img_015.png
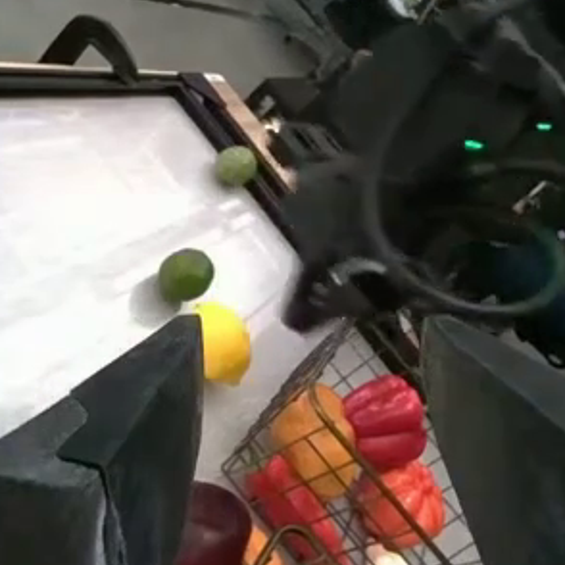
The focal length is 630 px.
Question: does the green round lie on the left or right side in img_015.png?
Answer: left

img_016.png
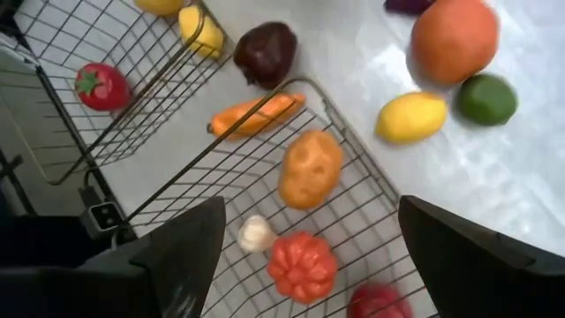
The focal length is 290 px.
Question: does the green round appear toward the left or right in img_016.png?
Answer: right

